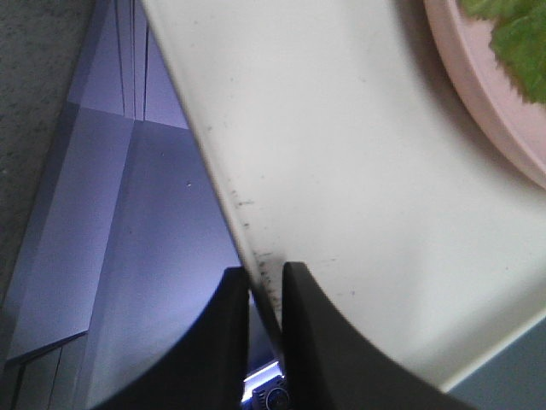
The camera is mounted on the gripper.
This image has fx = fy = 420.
Is the surface at [204, 244] nearer the camera than the surface at [251, 243] is? (Y/N)
N

Please tell me whether the surface at [330, 161] or the surface at [178, 183] is farther from the camera.
the surface at [178, 183]

how far past the surface at [248, 278] is the surface at [531, 126], depth-wise
52 mm

How far back from the lens is the surface at [160, 161]?
1058 mm

Straight-line distance, the surface at [248, 278] to the surface at [251, 243]?
22 mm

